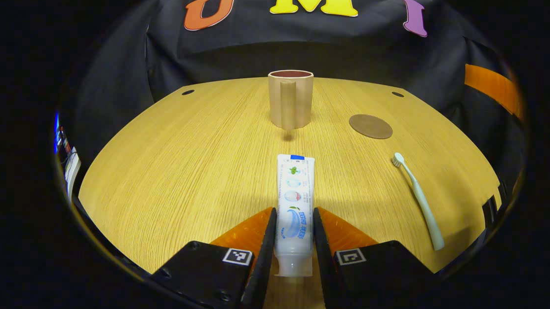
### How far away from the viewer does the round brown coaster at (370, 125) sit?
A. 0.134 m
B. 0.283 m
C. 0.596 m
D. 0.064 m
B. 0.283 m

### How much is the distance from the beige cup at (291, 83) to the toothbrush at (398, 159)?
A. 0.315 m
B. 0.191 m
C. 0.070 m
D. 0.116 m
B. 0.191 m

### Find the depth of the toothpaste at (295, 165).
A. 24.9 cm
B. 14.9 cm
B. 14.9 cm

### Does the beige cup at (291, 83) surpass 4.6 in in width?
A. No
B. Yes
A. No

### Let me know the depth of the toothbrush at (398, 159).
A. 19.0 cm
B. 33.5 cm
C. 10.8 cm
A. 19.0 cm

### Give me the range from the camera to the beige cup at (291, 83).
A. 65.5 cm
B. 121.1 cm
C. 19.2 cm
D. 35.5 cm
C. 19.2 cm

